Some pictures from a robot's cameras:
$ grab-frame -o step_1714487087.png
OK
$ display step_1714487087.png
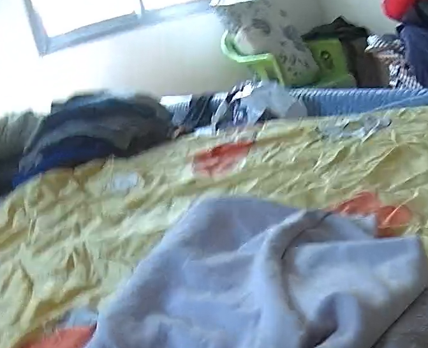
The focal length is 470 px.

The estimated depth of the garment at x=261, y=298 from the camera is 0.2 metres.
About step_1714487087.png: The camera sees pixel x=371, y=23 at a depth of 2.5 metres.
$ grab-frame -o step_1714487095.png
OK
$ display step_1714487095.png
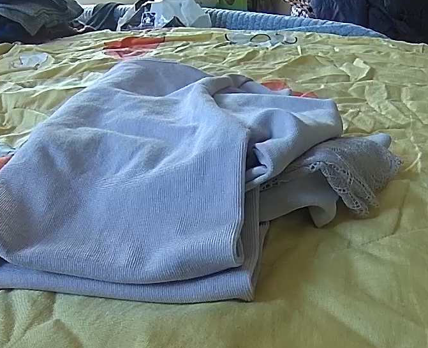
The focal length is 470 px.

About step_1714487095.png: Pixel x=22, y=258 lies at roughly 0.2 metres from the camera.
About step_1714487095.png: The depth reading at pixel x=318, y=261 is 0.2 metres.
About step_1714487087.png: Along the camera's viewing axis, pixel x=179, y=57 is 2.5 metres out.
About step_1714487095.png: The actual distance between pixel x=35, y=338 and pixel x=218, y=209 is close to 0.1 metres.
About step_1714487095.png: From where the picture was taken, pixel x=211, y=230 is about 0.2 metres away.
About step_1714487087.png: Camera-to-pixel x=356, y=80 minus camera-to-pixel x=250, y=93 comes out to 1.5 metres.
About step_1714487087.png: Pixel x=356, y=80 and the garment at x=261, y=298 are 2.4 metres apart.
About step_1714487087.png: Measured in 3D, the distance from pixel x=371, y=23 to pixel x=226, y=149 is 2.2 metres.
